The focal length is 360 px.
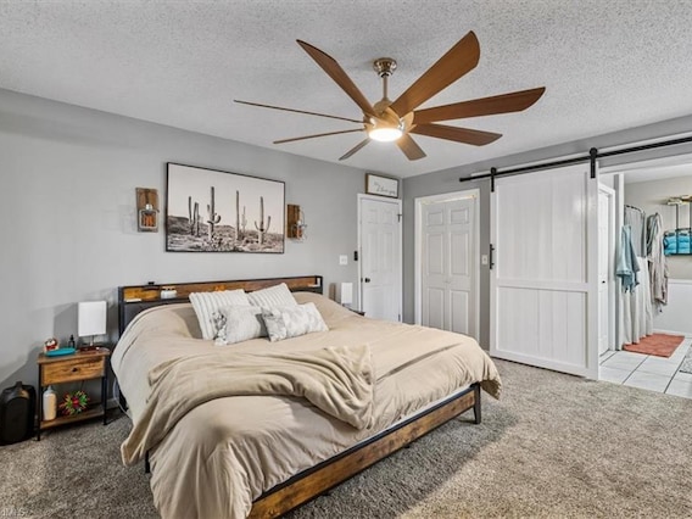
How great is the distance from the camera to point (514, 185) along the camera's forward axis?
14.2 ft

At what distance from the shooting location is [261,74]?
252cm

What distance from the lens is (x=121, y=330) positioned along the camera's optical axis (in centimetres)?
316

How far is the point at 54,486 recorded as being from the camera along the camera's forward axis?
2.13 meters

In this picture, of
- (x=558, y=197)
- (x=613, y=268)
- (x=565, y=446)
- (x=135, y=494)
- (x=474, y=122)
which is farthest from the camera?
(x=613, y=268)

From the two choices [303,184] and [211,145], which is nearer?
[211,145]

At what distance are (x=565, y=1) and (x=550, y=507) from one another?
2.56 meters

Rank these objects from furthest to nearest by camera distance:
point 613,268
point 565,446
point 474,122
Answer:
point 613,268 → point 474,122 → point 565,446

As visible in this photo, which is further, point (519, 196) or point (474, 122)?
point (519, 196)

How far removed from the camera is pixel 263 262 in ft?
13.6

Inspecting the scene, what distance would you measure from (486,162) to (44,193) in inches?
179

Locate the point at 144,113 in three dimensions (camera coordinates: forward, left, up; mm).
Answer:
(3258, 1748, 1268)

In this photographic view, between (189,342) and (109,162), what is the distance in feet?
5.91

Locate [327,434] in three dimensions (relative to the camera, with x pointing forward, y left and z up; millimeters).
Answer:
(1731, 86, -830)

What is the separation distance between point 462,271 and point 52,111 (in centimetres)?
457

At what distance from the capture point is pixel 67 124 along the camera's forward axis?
3.06 m

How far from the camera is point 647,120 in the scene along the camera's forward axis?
3.23 m

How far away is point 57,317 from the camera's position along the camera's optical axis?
9.92 feet

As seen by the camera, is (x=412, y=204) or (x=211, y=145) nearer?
(x=211, y=145)

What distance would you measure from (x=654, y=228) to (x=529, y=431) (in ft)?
15.6

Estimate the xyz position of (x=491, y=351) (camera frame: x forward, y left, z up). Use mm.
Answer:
(4551, -1864, -1174)

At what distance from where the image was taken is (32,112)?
9.61ft

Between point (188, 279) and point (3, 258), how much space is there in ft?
4.29
